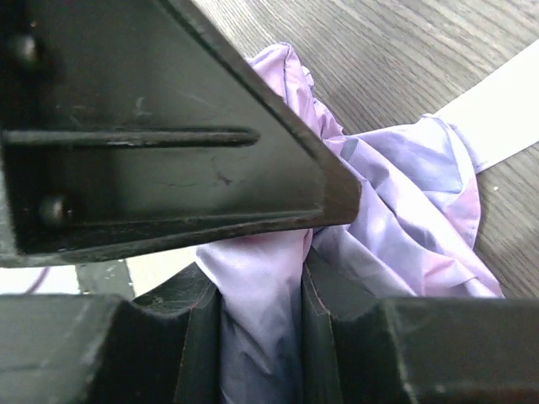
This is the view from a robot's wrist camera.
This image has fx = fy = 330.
side-to-side offset of the lavender fabric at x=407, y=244 from fingertips
Something like 5.3 cm to the right.
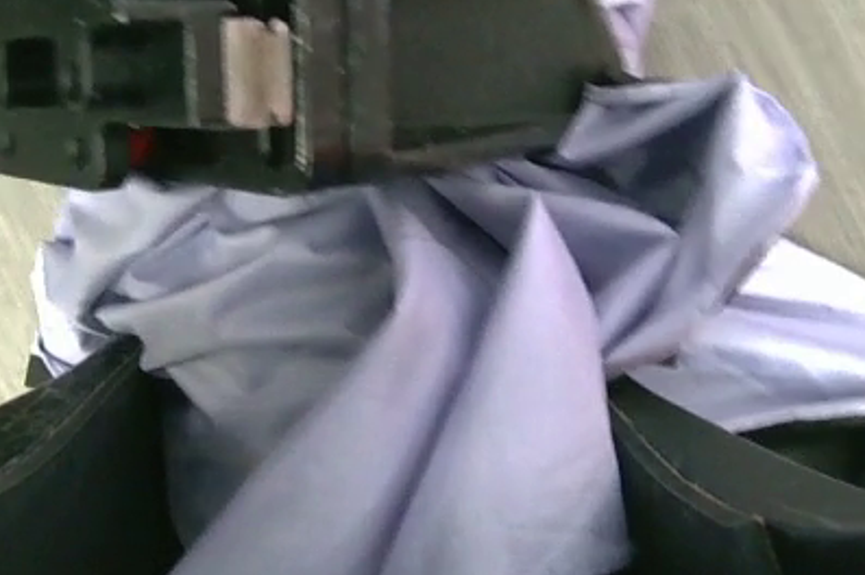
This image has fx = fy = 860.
side-to-side offset of the fabric at x=393, y=356 from fingertips
Something like 0.6 cm to the right.
